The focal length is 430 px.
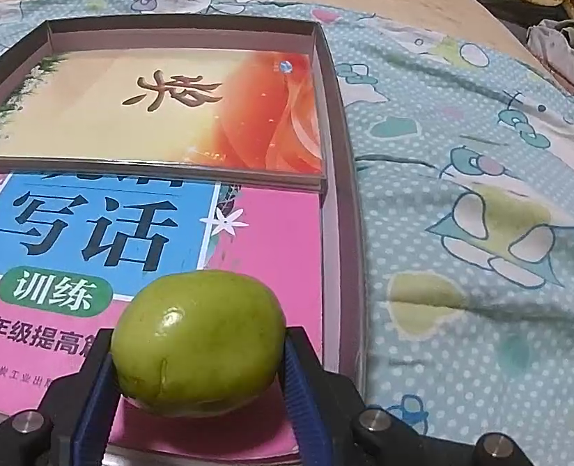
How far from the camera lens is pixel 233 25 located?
11.55 inches

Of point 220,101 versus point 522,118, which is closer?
point 220,101

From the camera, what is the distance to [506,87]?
31.0 centimetres

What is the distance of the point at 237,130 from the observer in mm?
219

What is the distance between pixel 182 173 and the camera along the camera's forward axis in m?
0.199

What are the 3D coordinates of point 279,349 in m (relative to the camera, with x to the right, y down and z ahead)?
(-0.001, 0.030, 0.107)

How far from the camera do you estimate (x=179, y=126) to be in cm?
21.6

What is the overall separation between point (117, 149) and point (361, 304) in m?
0.144

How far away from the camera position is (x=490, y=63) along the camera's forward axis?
0.360 m

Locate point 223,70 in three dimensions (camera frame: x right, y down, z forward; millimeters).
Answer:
(-39, -107, 265)

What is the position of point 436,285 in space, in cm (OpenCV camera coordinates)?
(6.2, 2.1, 16.7)

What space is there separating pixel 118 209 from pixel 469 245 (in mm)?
160

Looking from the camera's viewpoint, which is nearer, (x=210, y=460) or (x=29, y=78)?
(x=210, y=460)

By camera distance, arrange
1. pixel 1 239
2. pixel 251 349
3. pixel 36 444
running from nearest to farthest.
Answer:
1. pixel 36 444
2. pixel 251 349
3. pixel 1 239

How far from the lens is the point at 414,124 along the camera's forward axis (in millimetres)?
248

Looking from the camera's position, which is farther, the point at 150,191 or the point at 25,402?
the point at 150,191

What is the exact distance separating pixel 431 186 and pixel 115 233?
150 mm

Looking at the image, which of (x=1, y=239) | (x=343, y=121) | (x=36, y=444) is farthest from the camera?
(x=343, y=121)

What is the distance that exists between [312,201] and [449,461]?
14.3 cm

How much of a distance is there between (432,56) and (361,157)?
0.612ft

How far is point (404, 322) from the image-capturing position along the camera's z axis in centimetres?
16.0

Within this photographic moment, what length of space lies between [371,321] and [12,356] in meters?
0.134

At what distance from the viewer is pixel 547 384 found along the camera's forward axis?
156 millimetres
